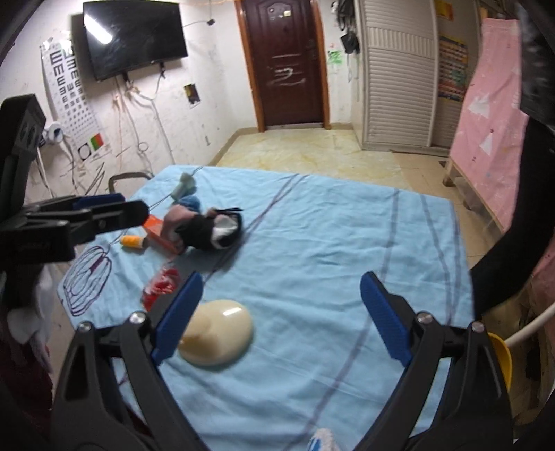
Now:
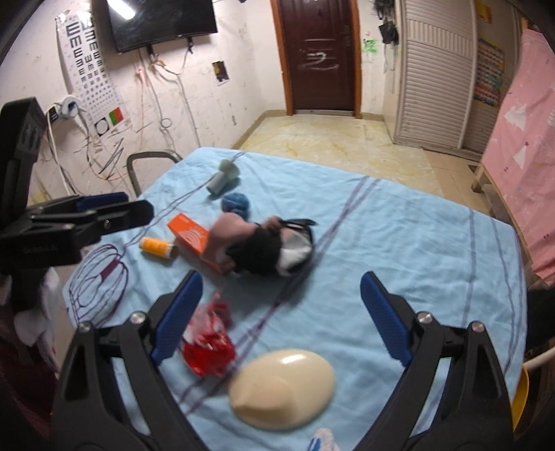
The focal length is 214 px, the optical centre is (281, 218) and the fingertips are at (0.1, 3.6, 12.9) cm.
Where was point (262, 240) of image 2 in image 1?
[200, 222]
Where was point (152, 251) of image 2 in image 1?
[129, 244]
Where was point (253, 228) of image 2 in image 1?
[193, 214]
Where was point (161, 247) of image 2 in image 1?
[135, 240]
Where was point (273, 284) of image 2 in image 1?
[212, 257]
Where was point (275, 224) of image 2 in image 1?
[212, 212]
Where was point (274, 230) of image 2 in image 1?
[209, 215]
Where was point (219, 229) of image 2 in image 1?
[169, 215]
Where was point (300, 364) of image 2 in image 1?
[225, 309]
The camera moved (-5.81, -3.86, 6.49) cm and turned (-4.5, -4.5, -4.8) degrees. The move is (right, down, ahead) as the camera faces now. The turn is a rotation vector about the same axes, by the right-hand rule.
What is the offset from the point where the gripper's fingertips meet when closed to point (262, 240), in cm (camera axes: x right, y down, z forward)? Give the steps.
Same point in image 1: (200, 222)
Lens distortion: too large to triangulate
Depth ≈ 16.6 cm
Right of the camera ≈ -1.6 cm
Down from the camera ≈ 1.8 cm
Offset = (right, down, depth) − fingertips = (-1.6, 1.8, 16.6) − (0.1, 3.6, 12.9) = (-1.7, -1.8, 3.7) cm
Would the fingertips close on that exact spot? no
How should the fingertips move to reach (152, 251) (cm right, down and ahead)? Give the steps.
Same point in image 1: (129, 244)
Lens distortion: noticeable, but triangulation still works here
With the camera's turn undone = (129, 244) rotated by (4.5, 4.5, 4.8) degrees = (153, 215)
Parallax in y = 215 − 251 = -36 px
Pixels from centre = 215 − 218 = -3 px
Depth = (focal length × move down − pixels from centre × move ahead) / parallax = (214 × (-3.86) − (-3) × 6.49) / (-36) = (-826.04 − (-19.47)) / (-36) = -806.57 / (-36) = 22.4 cm
Right of the camera ≈ -15.8 cm
Down from the camera ≈ 4.1 cm
Offset = (right, down, depth) − fingertips = (-15.8, 4.1, 22.4) − (0.1, 3.6, 12.9) = (-15.9, 0.5, 9.5) cm
Would the fingertips close on that exact spot? no
